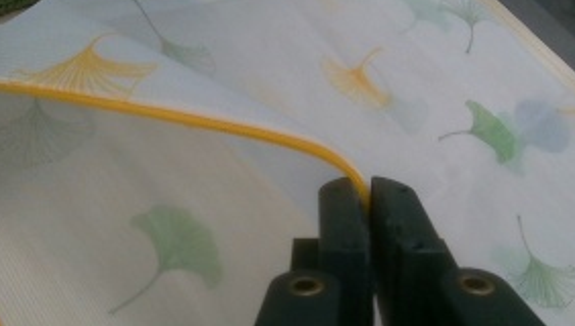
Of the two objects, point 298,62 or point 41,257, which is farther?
point 298,62

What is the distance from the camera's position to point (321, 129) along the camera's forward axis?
287 mm

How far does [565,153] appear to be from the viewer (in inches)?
12.51

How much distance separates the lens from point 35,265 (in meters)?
0.218

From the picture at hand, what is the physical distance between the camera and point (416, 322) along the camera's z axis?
75mm

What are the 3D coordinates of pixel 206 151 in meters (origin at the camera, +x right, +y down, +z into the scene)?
(-0.046, -0.006, 0.264)

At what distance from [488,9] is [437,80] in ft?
0.364

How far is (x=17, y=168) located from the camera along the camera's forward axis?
0.786 ft

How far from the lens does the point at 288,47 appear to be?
315 millimetres

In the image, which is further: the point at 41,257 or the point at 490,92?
the point at 490,92

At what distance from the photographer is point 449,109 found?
12.46 inches

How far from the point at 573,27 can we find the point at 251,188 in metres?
1.799

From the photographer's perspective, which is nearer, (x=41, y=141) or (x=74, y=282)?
(x=74, y=282)

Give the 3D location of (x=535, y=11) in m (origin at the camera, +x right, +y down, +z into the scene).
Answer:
(0.916, -0.563, 1.590)

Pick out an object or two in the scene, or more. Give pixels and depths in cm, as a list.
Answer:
- bag (196, 143): 26.6 cm

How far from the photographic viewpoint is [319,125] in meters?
0.288

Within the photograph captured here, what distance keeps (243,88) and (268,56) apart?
0.034 metres

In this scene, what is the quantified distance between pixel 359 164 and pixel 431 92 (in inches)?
3.52
